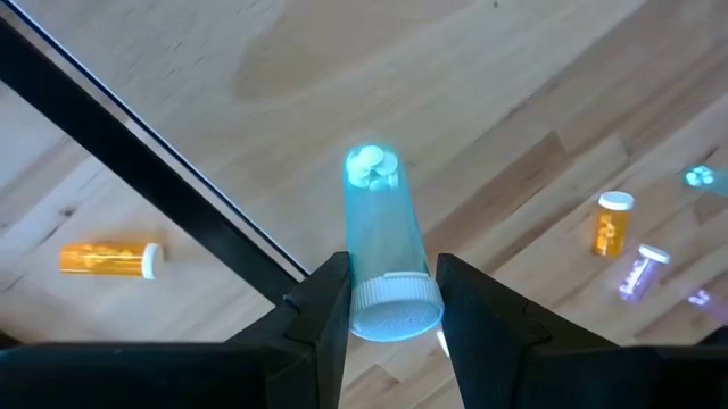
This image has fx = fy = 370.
How far away from the viewer does the teal bottle seen at [381, 238] sit, in inches? Roughly is fine.

4

